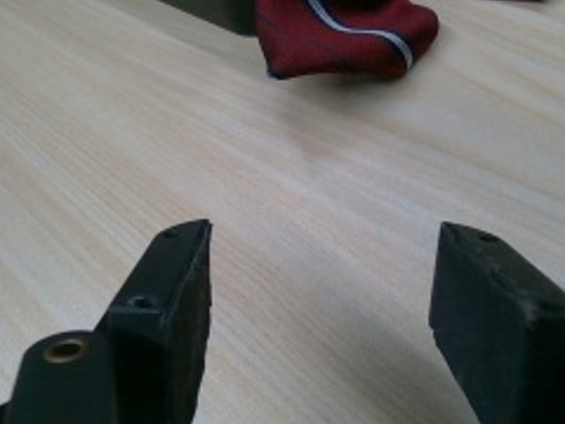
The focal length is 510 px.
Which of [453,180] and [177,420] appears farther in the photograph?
[453,180]

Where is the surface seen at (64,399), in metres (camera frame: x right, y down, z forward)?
(-0.025, 0.021, 0.057)

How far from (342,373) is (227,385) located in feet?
0.107

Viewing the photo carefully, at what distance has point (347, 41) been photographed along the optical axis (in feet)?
0.533

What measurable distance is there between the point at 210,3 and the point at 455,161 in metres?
0.112

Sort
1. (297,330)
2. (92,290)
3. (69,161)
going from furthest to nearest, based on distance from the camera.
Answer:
(69,161) → (92,290) → (297,330)

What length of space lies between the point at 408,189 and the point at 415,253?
21 millimetres

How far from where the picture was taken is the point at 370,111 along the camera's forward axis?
0.173 m

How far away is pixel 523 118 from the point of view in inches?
6.23

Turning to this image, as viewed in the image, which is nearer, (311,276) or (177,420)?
(177,420)

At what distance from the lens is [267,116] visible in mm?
183

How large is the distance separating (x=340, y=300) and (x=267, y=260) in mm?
26

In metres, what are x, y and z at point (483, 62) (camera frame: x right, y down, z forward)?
(0.066, -0.049, 0.171)

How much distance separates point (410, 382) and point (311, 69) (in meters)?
0.094

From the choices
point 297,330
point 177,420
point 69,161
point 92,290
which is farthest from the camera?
point 69,161

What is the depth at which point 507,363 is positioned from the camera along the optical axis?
7.3 cm

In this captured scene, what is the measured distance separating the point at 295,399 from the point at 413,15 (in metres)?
0.130

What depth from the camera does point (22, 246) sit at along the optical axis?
0.599 feet

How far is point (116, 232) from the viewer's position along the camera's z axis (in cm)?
17.5

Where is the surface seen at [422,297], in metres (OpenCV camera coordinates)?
(0.038, 0.024, 0.141)

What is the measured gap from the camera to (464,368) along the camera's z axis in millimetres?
87

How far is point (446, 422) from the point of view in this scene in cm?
12.5
